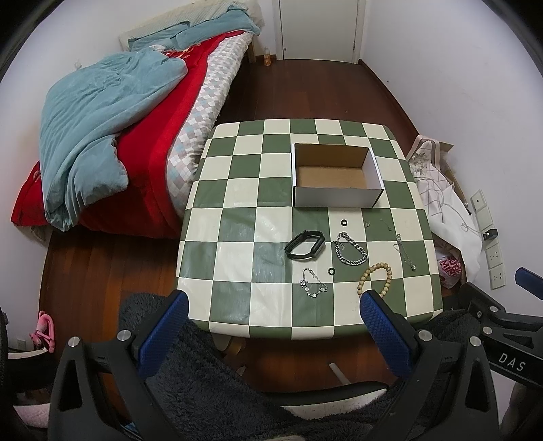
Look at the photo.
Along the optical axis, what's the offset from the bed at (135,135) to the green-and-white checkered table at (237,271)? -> -13.7 centimetres
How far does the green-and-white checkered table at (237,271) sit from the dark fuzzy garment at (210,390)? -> 22.7 centimetres
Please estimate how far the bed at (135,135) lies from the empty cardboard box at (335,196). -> 63.9 centimetres
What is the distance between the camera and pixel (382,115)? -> 124.5 centimetres
